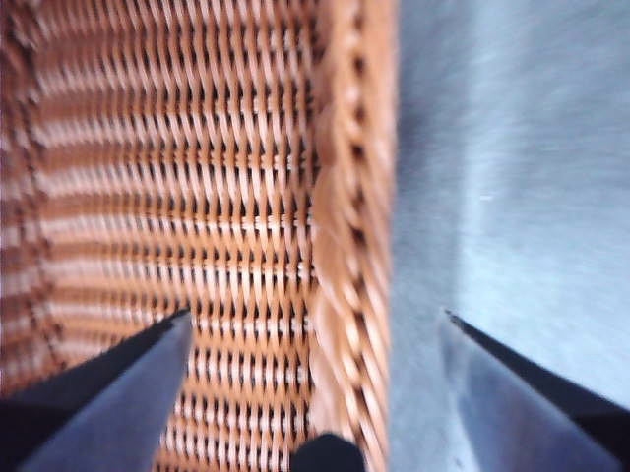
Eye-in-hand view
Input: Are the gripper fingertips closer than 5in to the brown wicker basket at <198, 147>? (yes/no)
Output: Yes
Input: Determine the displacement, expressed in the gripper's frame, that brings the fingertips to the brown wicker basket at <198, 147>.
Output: Left by 2.0in, up by 1.6in, forward by 2.7in
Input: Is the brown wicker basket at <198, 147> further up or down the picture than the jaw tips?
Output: Up
